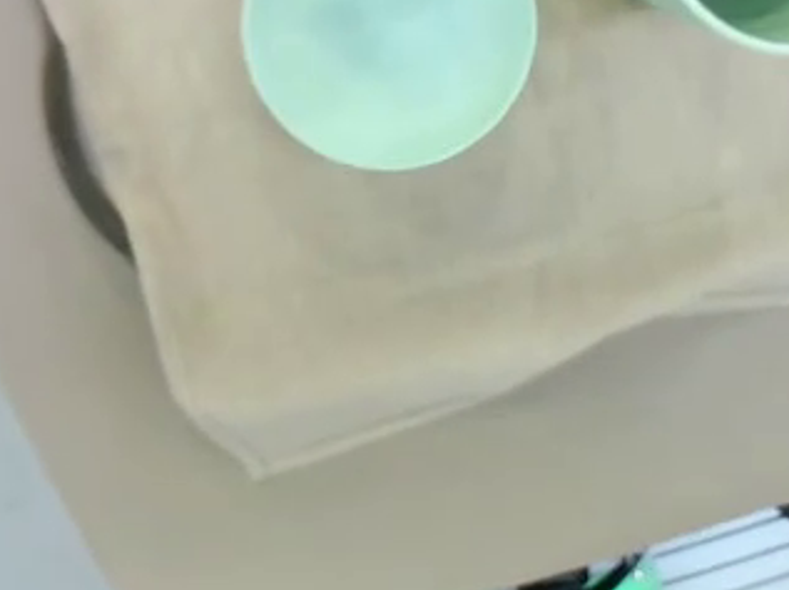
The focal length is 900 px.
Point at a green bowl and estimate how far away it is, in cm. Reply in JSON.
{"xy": [389, 8], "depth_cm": 36.5}
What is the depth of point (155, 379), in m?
0.43
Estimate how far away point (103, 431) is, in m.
0.44
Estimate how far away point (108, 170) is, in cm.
38.4
